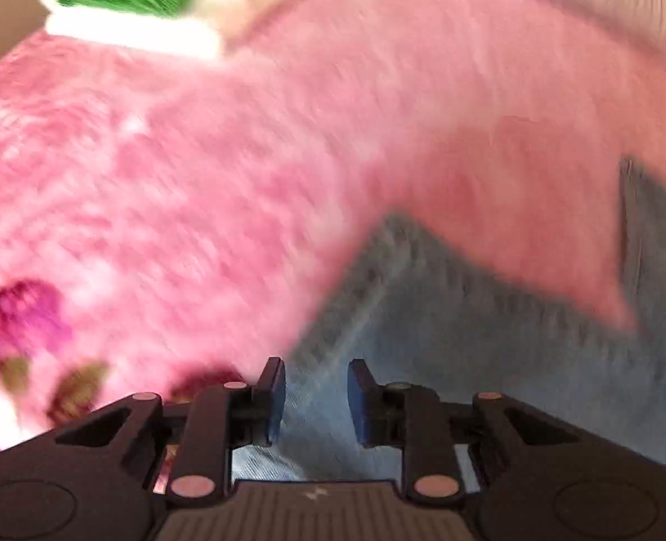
I'm trying to tell which is farther from the camera, the point at (337,493) or the point at (313,32).
=> The point at (313,32)
i need the depth for the point at (329,291)
=> 21.2cm
Who's closer to the camera, the point at (150,177) or the point at (366,106)?
=> The point at (150,177)
What's the as-the-crow-flies distance from the point at (424,268) to the point at (621,317)?
=> 14.5cm
I need the actual distance from the point at (150,177) to the point at (337,493), not the on-screen one.
=> 22.1cm
Quick one: depth of the point at (424,268)?
=> 22.7cm
Say the depth of the point at (621,317).
=> 23.0cm
How far is the point at (329,291) located from the point at (366,106)?
=> 15.7cm
